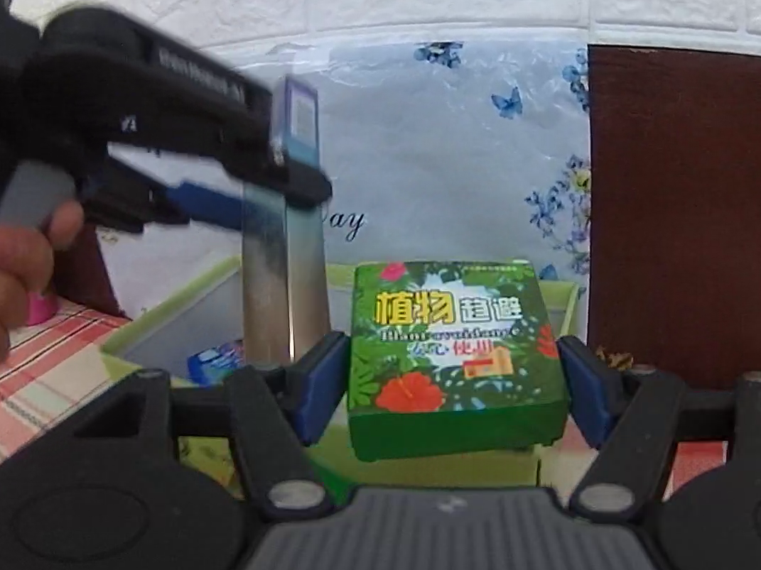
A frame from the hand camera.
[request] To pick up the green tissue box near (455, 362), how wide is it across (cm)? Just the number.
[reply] 5.0
